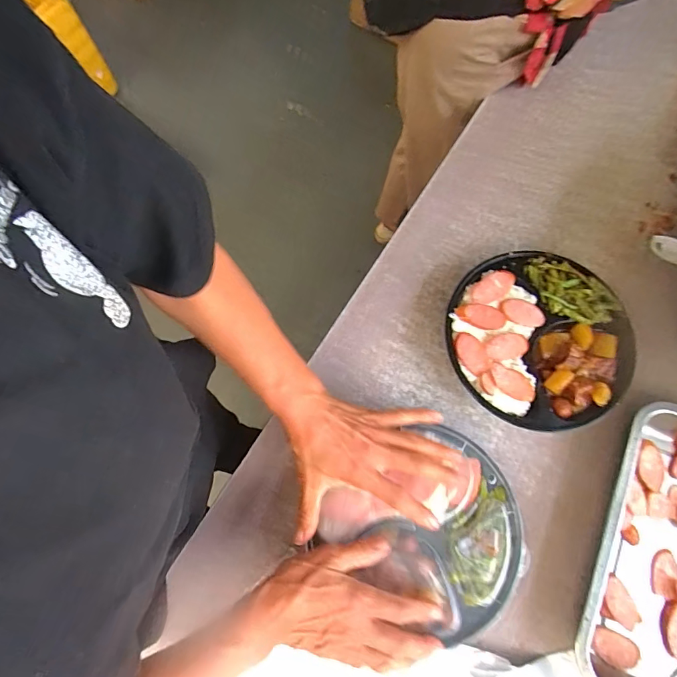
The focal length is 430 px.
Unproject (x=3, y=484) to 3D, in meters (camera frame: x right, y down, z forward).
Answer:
(-0.120, 0.052, 0.153)

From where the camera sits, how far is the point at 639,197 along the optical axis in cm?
59.5

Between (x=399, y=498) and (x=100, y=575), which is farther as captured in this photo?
(x=399, y=498)

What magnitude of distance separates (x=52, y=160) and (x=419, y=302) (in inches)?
16.96

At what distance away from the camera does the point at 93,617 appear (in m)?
0.178

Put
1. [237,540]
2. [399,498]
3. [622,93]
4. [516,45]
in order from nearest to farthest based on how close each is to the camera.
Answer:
[399,498]
[237,540]
[516,45]
[622,93]

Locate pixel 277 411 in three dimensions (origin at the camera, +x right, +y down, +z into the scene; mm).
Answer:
(-55, 67, 388)

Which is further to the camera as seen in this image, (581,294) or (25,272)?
(581,294)

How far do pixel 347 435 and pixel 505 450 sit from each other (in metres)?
0.214

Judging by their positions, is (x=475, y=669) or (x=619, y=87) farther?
(x=619, y=87)

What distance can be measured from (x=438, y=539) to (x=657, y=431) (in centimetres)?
29.1

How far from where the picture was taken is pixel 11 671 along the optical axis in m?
0.147

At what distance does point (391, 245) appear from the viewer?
22.78 inches

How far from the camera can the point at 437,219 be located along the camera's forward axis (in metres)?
0.588

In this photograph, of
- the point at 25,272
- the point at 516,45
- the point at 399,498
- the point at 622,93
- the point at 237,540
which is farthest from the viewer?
the point at 622,93

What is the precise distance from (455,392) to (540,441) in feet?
0.366

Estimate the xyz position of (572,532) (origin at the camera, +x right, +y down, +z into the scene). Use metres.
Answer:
(0.259, 0.214, 0.471)

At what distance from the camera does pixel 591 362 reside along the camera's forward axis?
1.603 feet

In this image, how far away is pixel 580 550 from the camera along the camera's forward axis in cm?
46.5

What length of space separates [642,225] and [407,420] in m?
0.450

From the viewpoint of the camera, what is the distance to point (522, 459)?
494 mm

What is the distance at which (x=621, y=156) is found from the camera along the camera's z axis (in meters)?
0.622

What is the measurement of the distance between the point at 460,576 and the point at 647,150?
2.122 feet
